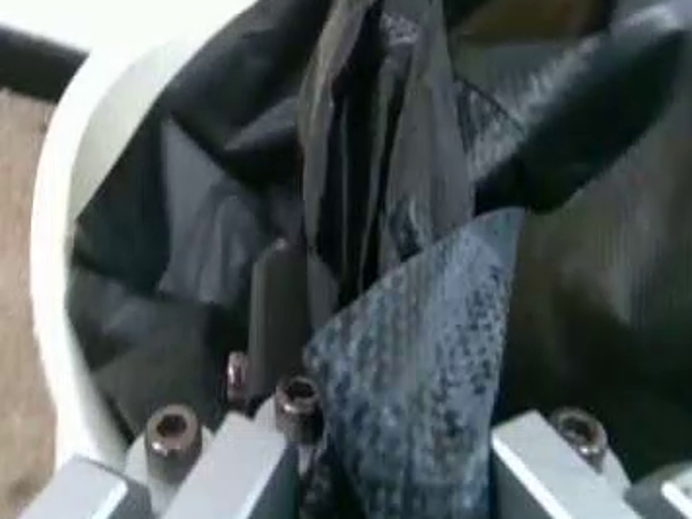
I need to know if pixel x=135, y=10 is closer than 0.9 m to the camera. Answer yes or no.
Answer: Yes
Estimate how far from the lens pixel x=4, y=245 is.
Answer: Approx. 0.478 m
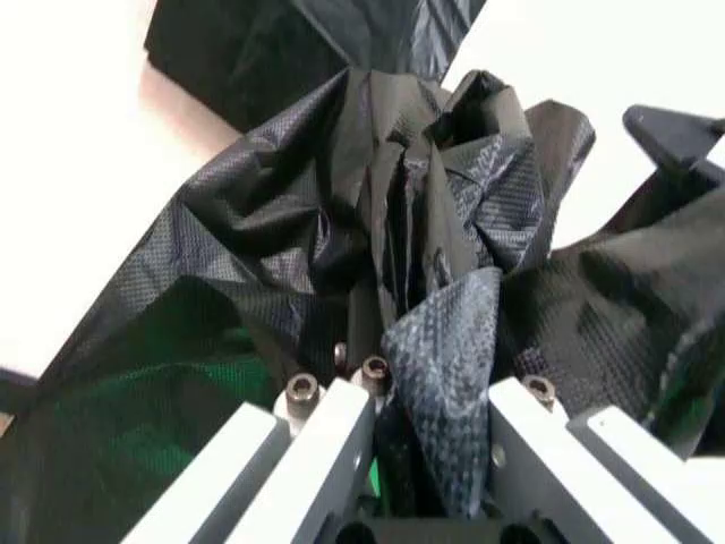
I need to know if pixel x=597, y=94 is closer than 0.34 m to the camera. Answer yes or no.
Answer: No
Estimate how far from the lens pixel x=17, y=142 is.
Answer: Approx. 0.378 m
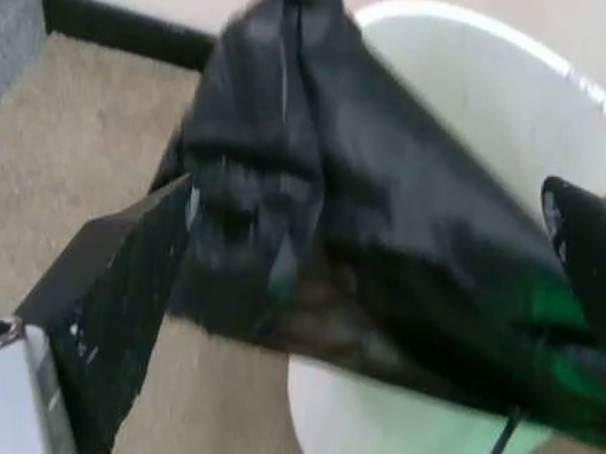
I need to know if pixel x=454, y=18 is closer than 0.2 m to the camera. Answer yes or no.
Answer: No
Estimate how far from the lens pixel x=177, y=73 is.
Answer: Approx. 0.674 m
